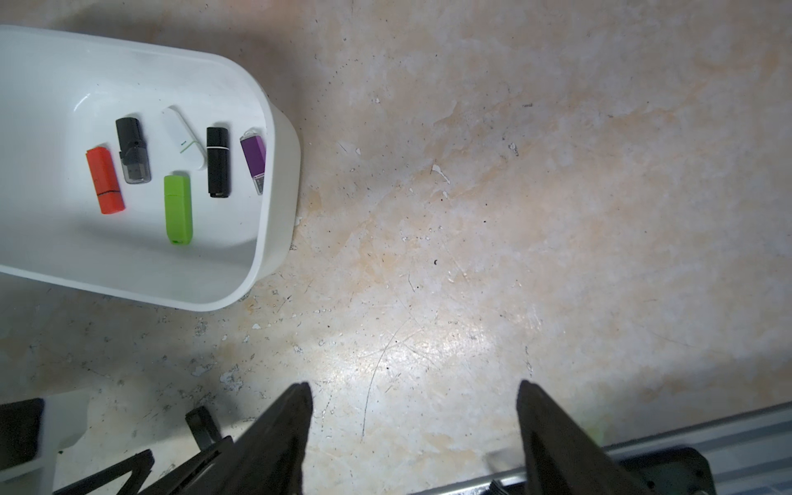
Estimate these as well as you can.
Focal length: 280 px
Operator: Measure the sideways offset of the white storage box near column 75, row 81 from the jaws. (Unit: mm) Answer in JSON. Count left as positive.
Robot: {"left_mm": 287}
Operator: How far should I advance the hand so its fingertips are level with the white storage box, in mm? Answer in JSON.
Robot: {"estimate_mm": 210}
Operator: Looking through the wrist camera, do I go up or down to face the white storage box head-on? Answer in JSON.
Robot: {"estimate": "up"}
